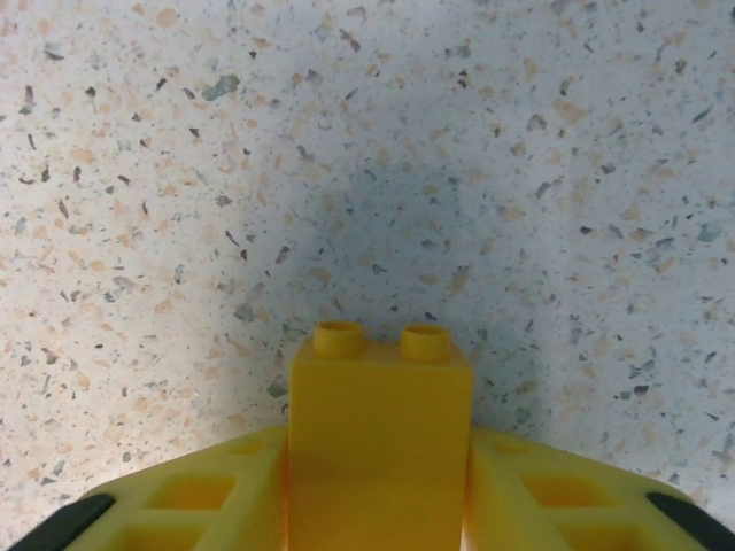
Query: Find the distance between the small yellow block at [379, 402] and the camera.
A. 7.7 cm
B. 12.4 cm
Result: A
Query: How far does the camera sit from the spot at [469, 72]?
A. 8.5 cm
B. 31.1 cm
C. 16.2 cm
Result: A
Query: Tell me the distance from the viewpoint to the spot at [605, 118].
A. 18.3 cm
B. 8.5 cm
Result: B
